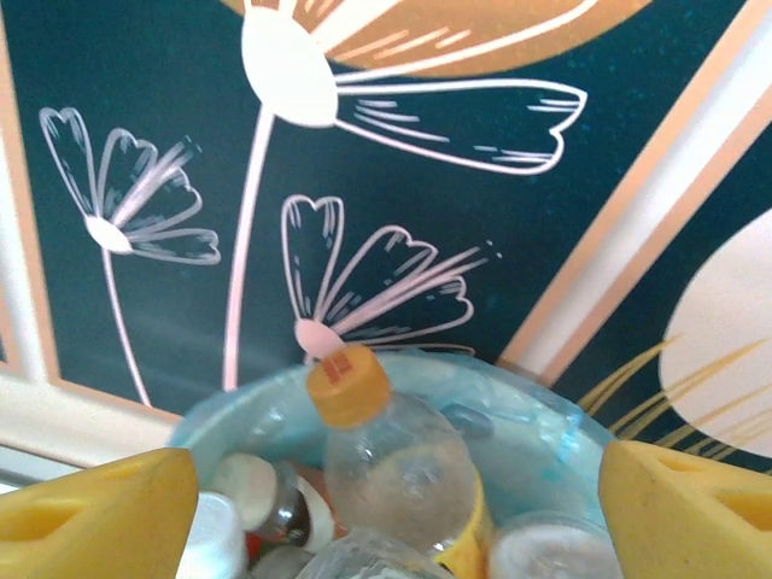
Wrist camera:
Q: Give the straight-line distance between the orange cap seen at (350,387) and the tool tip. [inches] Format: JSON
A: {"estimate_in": 3.6}
